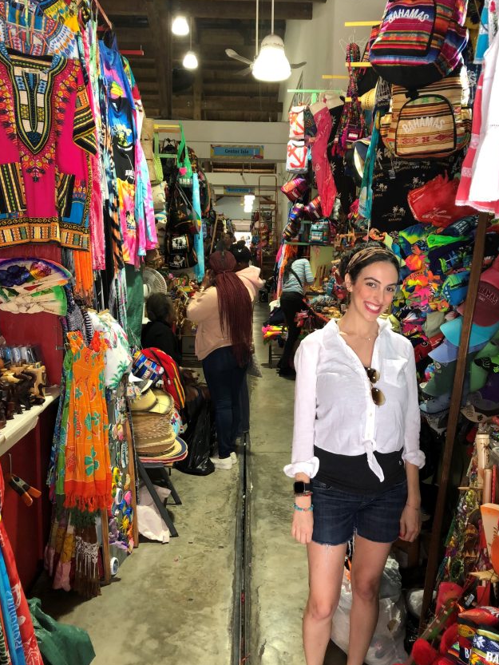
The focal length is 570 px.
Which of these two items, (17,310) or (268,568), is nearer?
(17,310)

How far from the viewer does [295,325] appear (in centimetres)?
708

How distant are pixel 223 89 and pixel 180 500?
14.9 meters

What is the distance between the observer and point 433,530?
2.30 meters

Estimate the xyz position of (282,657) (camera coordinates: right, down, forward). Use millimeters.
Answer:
(145, 1426, 2509)

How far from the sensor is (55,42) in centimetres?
259

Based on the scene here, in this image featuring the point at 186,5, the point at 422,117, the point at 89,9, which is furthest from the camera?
the point at 186,5

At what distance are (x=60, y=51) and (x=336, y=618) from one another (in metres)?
2.84

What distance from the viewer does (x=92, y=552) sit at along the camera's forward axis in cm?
286

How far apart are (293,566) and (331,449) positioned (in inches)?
61.5

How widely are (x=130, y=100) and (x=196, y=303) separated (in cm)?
152

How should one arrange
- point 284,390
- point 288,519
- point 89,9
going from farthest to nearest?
point 284,390 → point 288,519 → point 89,9

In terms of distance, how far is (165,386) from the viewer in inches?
154

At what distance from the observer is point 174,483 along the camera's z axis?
14.1 feet

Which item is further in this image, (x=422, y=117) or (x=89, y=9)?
(x=89, y=9)

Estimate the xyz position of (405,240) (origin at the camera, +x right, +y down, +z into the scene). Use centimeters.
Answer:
(77, -45, 277)

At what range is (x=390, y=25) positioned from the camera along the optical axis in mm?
2355

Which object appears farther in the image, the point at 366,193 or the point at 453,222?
the point at 366,193

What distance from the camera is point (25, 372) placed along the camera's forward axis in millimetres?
2638

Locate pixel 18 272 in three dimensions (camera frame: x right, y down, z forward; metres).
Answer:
(-1.07, -0.28, 2.66)

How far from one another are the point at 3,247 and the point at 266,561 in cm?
220

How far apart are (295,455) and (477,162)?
111 cm

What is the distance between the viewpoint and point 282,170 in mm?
13873
